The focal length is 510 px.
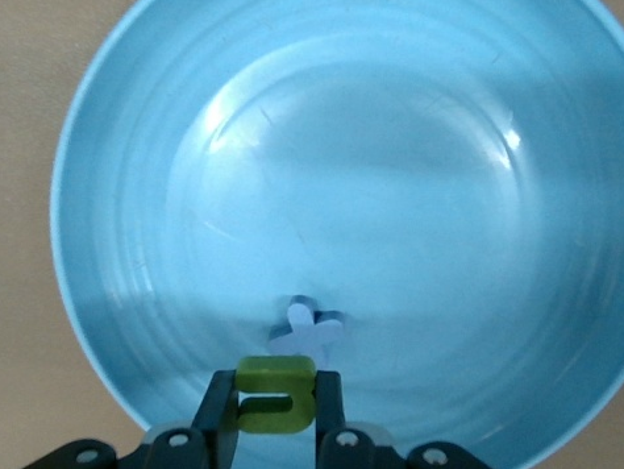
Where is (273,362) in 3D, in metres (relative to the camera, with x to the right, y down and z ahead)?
(-0.012, 0.040, 0.158)

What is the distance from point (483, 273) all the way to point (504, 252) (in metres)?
0.011

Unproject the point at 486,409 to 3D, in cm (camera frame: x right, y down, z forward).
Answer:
(6.5, 6.5, 19.2)

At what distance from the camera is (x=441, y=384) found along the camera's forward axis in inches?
7.70

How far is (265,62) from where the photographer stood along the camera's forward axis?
6.69 inches

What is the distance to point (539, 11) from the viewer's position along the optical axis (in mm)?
151

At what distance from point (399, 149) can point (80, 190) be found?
108 millimetres

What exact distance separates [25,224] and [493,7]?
7.15 inches

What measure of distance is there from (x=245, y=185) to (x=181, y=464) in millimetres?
99

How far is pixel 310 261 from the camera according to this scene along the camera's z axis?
0.615 feet

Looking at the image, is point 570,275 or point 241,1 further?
point 570,275

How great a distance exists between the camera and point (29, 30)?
0.175 m

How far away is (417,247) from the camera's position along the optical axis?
7.29 inches

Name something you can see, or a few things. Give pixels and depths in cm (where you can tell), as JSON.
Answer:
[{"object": "small green letter", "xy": [277, 395]}, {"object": "blue plate", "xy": [435, 103], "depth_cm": 17.3}]

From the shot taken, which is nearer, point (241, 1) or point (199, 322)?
point (241, 1)

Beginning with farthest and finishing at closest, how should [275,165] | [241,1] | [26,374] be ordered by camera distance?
[26,374] → [275,165] → [241,1]

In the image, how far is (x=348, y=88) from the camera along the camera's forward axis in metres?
0.173

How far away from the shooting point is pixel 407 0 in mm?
161
